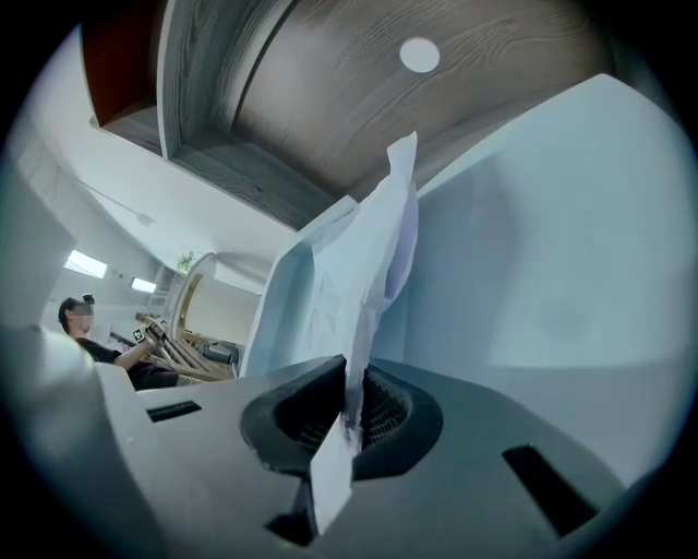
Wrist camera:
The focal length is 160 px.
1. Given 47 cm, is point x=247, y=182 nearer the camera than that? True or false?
True
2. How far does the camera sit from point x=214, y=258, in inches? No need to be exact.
37 in
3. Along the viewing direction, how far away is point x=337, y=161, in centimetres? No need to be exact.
28 cm
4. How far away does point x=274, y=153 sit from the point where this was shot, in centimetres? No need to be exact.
27 cm
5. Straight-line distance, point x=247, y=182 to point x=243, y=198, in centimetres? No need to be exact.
3 cm
